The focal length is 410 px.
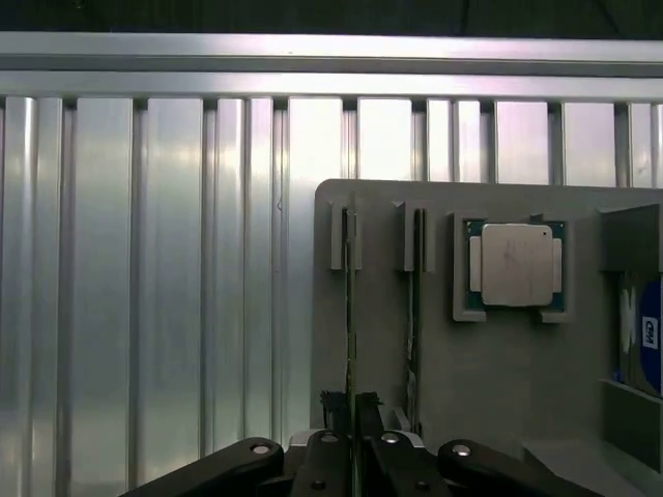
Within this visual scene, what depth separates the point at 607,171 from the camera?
234 millimetres

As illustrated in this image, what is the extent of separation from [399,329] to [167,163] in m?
0.159

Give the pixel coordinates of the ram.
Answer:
(350,300)

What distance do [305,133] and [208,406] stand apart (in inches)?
6.40

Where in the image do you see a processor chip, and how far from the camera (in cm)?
(515, 264), 20.9 cm

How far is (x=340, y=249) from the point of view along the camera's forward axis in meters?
0.201

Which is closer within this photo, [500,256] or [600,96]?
[500,256]

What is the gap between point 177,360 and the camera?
0.226m

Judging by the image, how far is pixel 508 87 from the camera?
23.4 centimetres

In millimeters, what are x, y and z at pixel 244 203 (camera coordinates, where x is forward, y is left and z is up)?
(231, 49, 28)

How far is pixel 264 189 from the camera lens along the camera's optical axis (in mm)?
230

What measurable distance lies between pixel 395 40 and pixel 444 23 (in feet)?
3.444

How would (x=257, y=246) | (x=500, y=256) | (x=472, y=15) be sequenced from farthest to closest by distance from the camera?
(x=472, y=15), (x=257, y=246), (x=500, y=256)

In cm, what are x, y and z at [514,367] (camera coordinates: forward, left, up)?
(22.1, -10.0, -6.2)

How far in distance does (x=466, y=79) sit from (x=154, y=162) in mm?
184

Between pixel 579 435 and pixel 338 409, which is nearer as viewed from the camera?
pixel 338 409

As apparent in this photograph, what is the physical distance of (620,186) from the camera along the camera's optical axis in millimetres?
237

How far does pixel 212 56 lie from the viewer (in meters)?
0.230

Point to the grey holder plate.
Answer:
[466, 373]

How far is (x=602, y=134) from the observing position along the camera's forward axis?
235 mm
